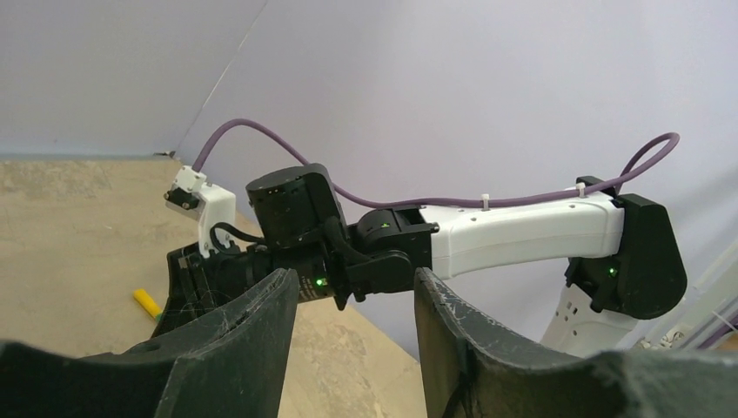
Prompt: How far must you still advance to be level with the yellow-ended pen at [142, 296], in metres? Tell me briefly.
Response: Around 0.131 metres to go.

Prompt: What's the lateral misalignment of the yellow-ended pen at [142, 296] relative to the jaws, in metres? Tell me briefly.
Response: About 0.258 metres left.

